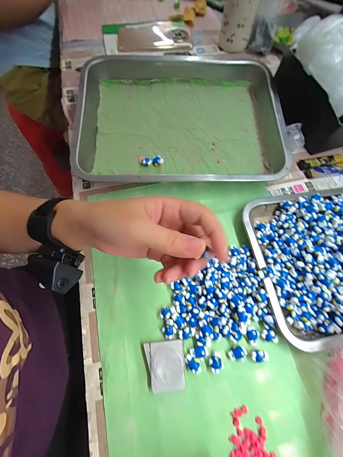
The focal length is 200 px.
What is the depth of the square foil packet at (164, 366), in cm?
23.8
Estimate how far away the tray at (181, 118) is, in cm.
35.6
